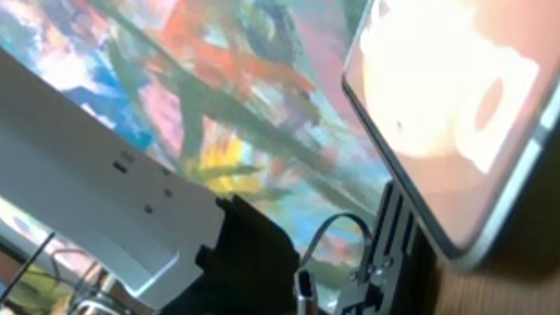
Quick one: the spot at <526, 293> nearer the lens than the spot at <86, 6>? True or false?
True

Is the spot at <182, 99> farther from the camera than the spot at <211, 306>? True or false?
True

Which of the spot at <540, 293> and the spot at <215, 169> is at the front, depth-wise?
The spot at <540, 293>

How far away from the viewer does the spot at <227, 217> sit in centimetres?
34 centimeters

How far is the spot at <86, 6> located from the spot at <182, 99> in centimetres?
23 centimeters

